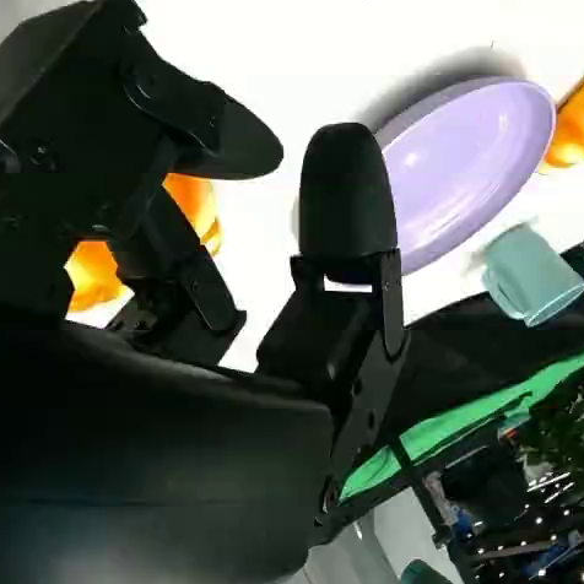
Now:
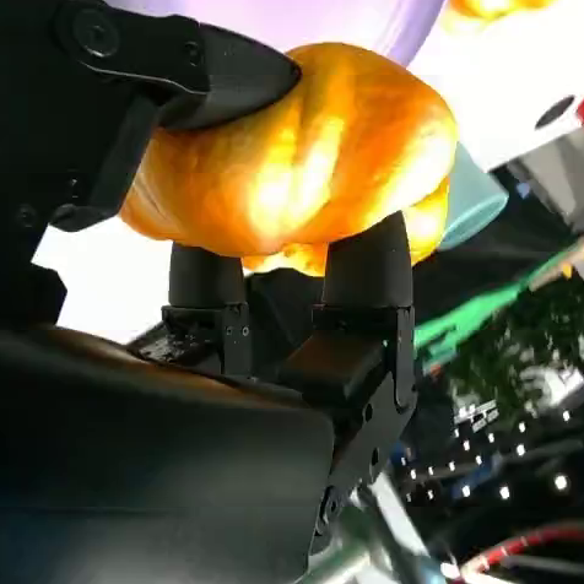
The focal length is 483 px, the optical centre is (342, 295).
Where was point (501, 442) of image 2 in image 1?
[578, 518]
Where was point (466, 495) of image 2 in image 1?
[541, 576]
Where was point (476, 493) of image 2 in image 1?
[552, 575]
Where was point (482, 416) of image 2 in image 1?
[555, 486]
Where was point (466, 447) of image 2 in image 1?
[539, 520]
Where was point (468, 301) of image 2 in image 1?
[544, 368]
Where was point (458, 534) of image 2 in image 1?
out of view
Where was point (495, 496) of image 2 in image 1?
[574, 579]
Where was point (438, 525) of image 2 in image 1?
out of view
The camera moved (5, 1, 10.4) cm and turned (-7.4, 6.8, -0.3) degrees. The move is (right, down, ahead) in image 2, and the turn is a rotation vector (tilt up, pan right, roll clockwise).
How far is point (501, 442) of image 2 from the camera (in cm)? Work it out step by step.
Match in image 1: (578, 518)
Lens distortion: small
Corrected for the turn = (578, 518) rotated by (7.4, -6.8, 0.3) degrees = (500, 439)
Shift in y = 439 − 442 = -3 px, too small to triangulate
Depth ≈ 444.0 cm
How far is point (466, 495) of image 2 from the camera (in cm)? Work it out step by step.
Match in image 1: (541, 576)
Lens distortion: small
Corrected for the turn = (541, 576) rotated by (7.4, -6.8, 0.3) degrees = (466, 490)
Shift in y = 490 − 495 = -5 px, too small to triangulate
Depth ≈ 446.3 cm
